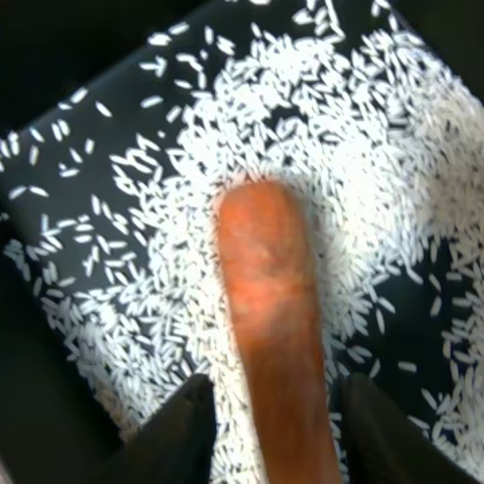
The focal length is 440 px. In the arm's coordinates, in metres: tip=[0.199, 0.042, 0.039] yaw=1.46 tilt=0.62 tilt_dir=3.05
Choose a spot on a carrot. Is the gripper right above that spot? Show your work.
Carrot: at (262, 237)
Going straight down, the gripper lands at: (271, 380)
Offset right in the image: about -0.002 m
Offset up in the image: about 0.040 m
Image right, in the arm's axes = (cos(yaw), sin(yaw)) = (cos(1.46), sin(1.46)) = (0.111, 0.994)
Image up, in the arm's axes = (-sin(yaw), cos(yaw)) = (-0.994, 0.111)
Move = offset right * image right + offset up * image up = -0.002 * (0.111, 0.994) + 0.040 * (-0.994, 0.111) = (-0.040, 0.002) m
Goal = tip + move = (0.199, 0.042) + (-0.040, 0.002) = (0.159, 0.044) m
Length of the move = sqrt((-0.040)^2 + 0.002^2) = 0.040 m
Lined up (within 0.02 m)? 0.040 >= 0.02, so no
